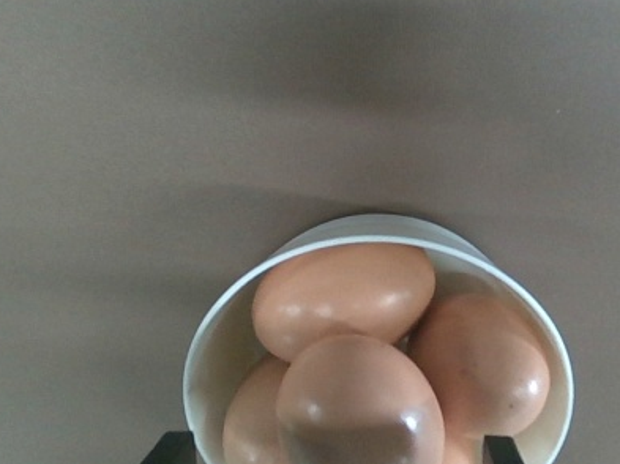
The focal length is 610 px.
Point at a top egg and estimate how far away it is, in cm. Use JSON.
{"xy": [355, 422], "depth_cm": 15.1}
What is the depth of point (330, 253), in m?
0.177
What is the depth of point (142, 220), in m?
0.208
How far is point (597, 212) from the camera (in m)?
0.208
